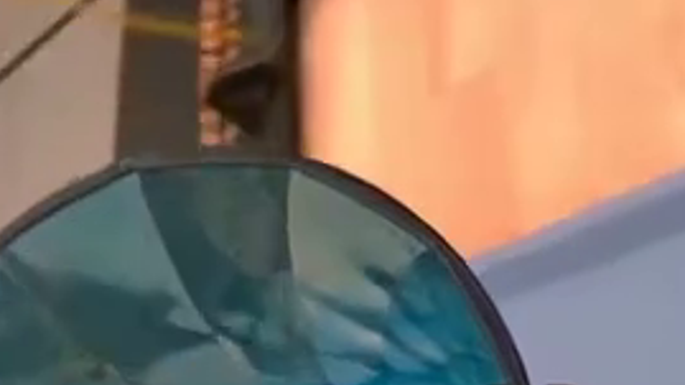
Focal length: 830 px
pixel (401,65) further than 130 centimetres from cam no
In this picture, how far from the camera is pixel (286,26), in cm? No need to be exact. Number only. 63
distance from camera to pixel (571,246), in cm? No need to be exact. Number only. 39
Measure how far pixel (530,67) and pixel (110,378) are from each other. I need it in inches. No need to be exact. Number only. 15
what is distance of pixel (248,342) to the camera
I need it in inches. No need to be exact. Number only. 5
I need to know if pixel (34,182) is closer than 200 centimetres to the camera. no
